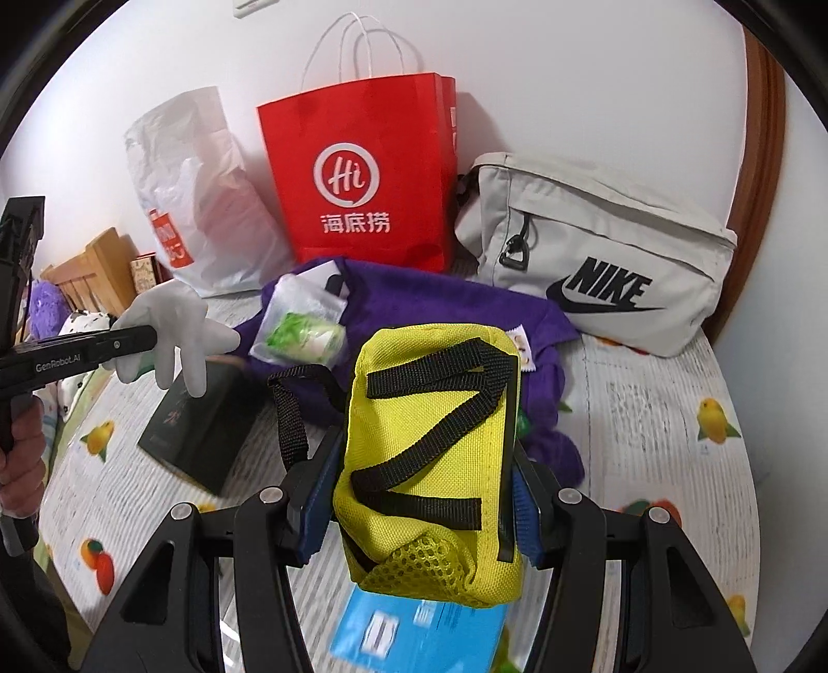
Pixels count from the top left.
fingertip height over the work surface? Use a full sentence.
The tool tip's height over the work surface is 5.0 inches.

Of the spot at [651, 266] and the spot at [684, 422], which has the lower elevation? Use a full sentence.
The one that's lower is the spot at [684, 422].

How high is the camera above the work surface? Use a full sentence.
The camera is 9.7 inches above the work surface.

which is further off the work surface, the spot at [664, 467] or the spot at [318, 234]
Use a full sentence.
The one that's higher is the spot at [318, 234].

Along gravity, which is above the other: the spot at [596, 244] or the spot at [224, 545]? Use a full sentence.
The one that's higher is the spot at [224, 545].

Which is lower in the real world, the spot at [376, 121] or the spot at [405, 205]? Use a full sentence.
The one that's lower is the spot at [405, 205].

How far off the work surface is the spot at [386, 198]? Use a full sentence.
Relative to the work surface, the height of the spot at [386, 198] is 4.9 inches.

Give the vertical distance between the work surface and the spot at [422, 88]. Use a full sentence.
The spot at [422, 88] is 10.1 inches above the work surface.

